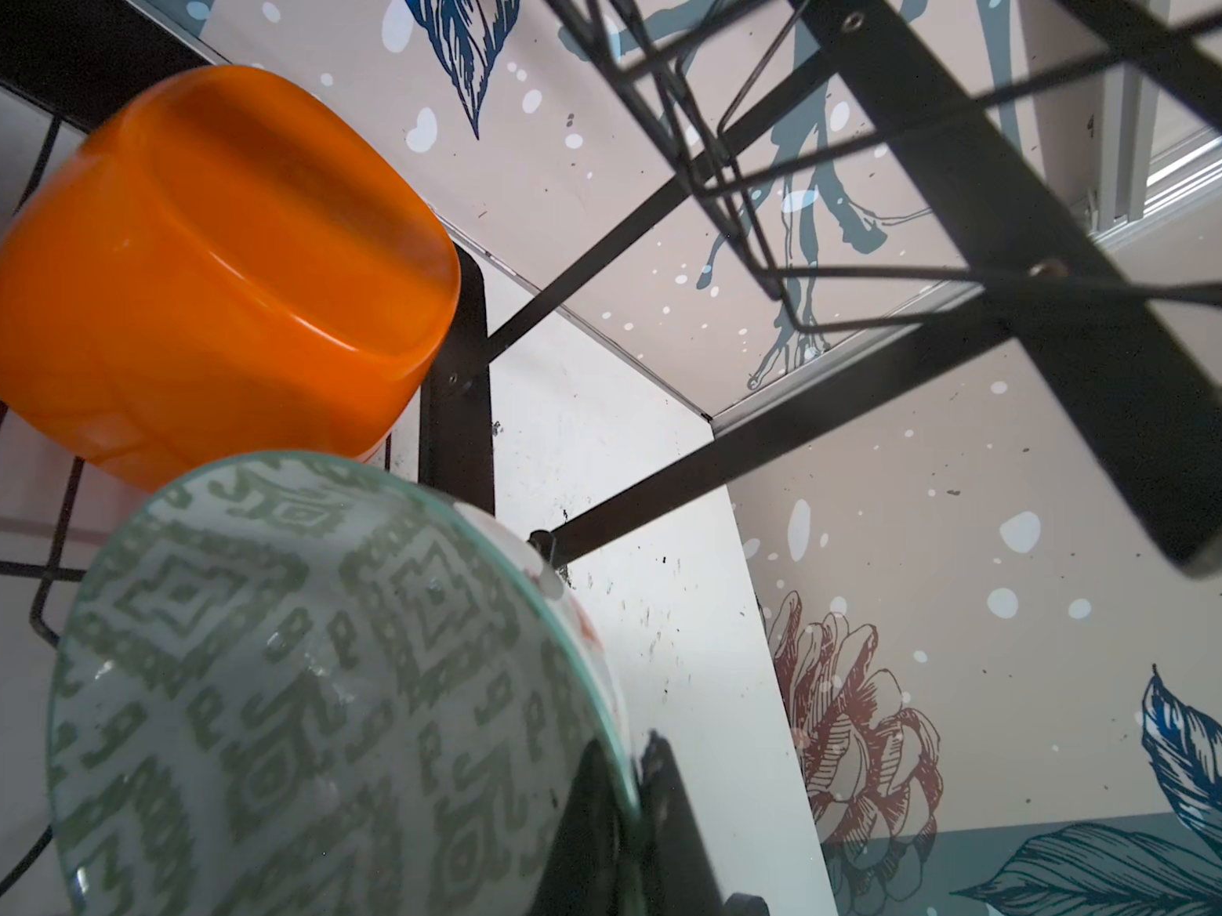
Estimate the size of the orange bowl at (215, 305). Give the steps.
Physical size ≈ 11.9 cm
Edges: (88, 460), (360, 138)
Size in pixels = √((360 − 88)² + (460 − 138)²) = 422 px
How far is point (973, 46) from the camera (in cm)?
37.7
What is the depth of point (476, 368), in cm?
22.9
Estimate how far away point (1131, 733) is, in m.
0.391
